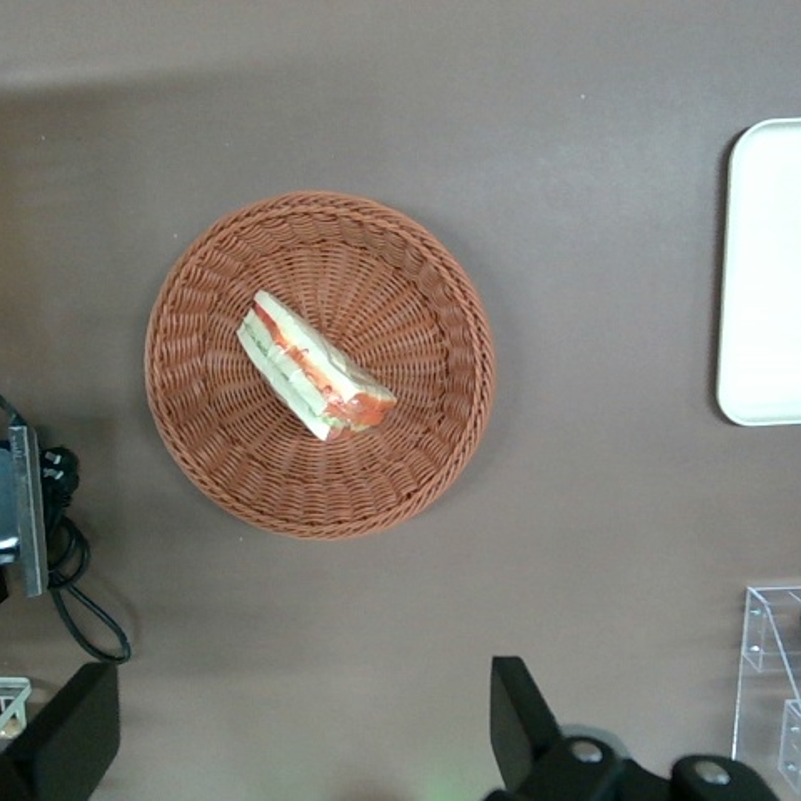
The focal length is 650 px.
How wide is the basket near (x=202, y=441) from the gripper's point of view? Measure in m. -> I'd say 0.290m.
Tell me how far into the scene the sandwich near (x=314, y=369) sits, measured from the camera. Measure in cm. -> Its depth is about 49.0cm.
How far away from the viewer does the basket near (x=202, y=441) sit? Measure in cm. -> 57.5cm from the camera.
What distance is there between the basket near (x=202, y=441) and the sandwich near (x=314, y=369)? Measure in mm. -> The distance is about 151mm.
